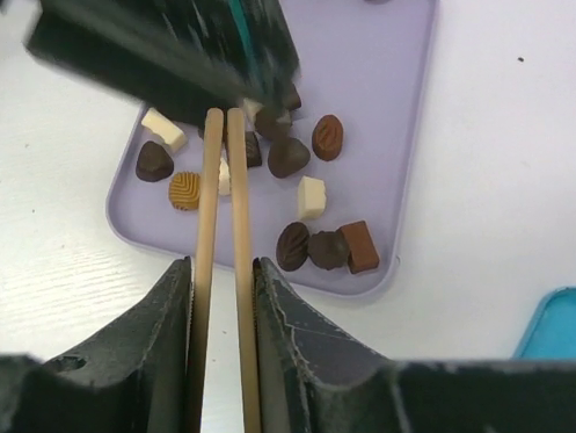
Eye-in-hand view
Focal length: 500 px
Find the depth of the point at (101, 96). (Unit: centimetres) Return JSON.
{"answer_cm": 41.8}
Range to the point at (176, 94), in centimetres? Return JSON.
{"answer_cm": 17.1}
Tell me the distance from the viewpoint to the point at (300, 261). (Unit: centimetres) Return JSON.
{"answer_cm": 36.5}
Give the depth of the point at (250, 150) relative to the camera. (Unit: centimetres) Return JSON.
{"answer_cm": 38.5}
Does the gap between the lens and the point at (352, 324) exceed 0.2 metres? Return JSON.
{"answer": true}
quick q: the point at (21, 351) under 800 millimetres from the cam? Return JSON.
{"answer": true}
